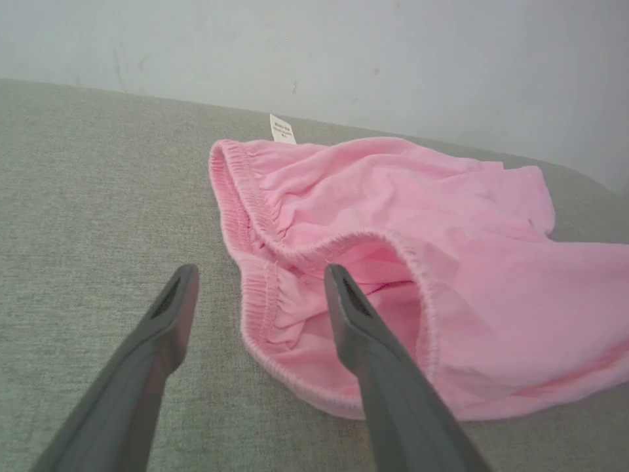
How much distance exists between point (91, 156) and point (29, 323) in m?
0.134

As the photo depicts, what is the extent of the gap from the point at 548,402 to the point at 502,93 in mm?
598

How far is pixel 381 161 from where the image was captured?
282 mm

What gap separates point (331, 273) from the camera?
0.098 m

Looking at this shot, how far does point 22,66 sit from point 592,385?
2.214ft

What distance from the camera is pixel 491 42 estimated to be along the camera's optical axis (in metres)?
0.540

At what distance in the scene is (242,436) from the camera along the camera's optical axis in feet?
0.429

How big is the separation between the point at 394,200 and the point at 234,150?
0.123 m

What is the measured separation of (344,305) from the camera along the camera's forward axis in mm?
86

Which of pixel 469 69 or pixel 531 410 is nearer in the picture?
pixel 531 410

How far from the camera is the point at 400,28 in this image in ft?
1.612

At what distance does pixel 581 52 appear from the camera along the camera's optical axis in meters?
0.585

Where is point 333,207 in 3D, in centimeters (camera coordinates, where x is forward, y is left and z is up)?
(22.6, -1.2, 1.9)

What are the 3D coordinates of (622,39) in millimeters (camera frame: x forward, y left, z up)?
(583, -530, 339)

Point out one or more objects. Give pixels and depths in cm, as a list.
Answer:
- garment [445, 222]: 23.8 cm

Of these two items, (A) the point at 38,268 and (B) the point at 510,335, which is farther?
(B) the point at 510,335

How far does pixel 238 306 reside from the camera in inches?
6.42

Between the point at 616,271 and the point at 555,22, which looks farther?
the point at 555,22
